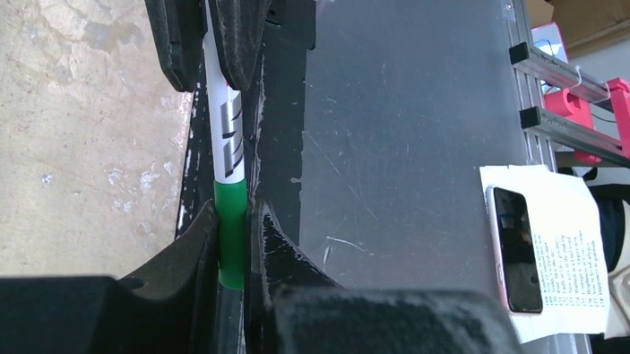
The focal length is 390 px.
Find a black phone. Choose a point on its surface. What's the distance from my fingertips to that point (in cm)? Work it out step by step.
Where the fingertips would meet: pixel (240, 205), depth ≈ 14.8 cm
Black phone: pixel (522, 297), depth ≈ 46.3 cm
Forward = object depth − fingertip depth = 46.3 − 14.8 = 31.5 cm
Right of the fingertips ≈ 32.6 cm
Down from the fingertips ≈ 16.5 cm
Distance = √(forward² + right² + down²) = √(31.5² + 32.6² + 16.5²) = 48.2 cm
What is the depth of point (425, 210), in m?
0.438
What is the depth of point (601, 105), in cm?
74.7
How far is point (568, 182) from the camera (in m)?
0.592
